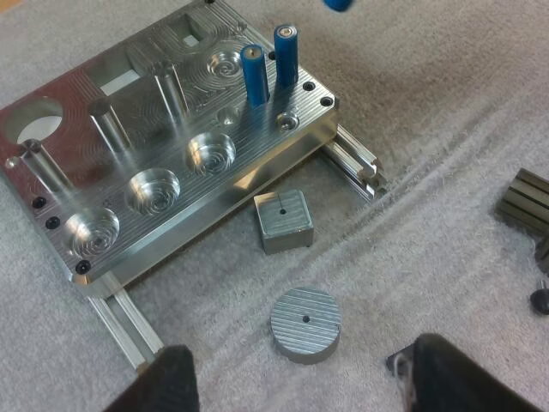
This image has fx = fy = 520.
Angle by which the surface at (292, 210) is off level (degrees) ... 2 deg
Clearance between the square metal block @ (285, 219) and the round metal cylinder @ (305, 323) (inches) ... 1.7 inches
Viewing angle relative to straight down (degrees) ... 30 deg
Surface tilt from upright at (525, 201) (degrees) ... 74 deg
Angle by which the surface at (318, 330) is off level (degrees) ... 1 deg
